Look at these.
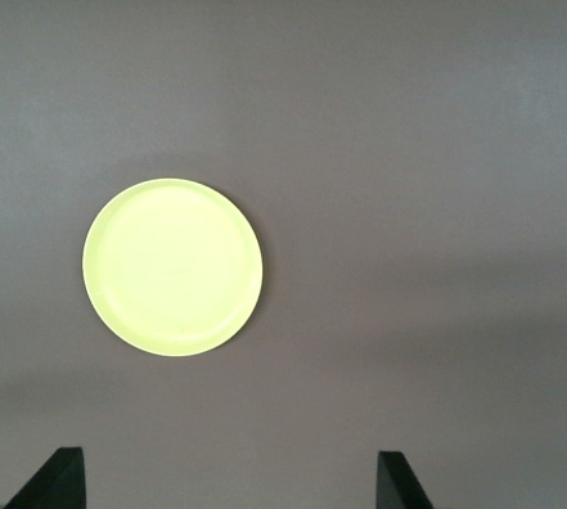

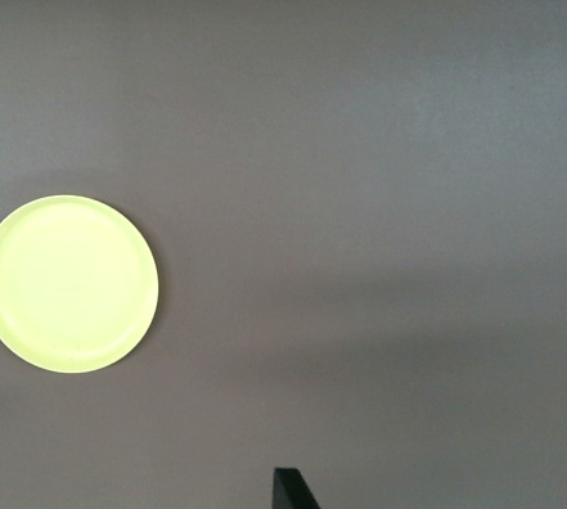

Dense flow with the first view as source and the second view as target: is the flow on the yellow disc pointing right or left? Left.
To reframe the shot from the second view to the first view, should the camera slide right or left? Left.
